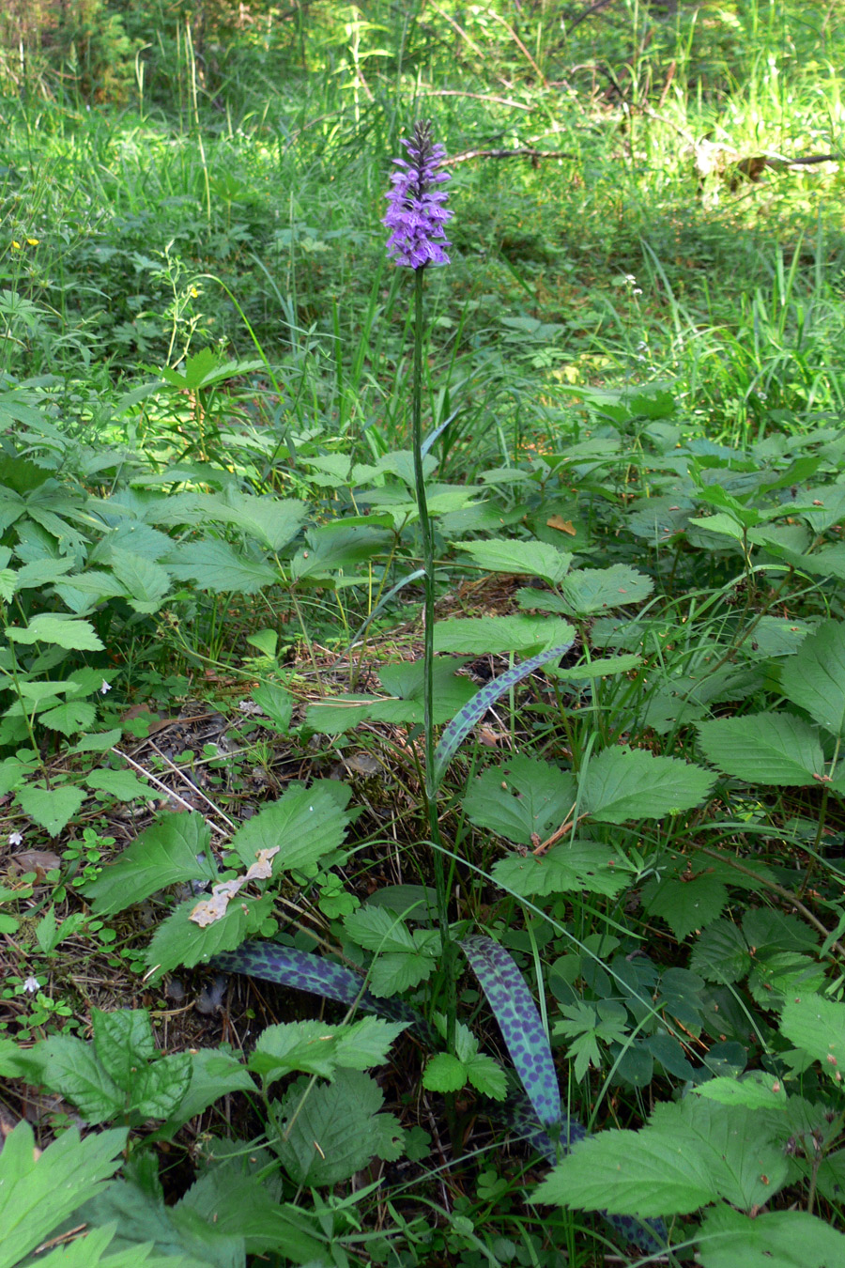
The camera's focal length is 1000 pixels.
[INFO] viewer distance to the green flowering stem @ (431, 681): 46 cm
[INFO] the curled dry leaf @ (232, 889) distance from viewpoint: 47 cm
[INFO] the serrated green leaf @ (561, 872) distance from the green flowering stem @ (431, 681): 10 cm
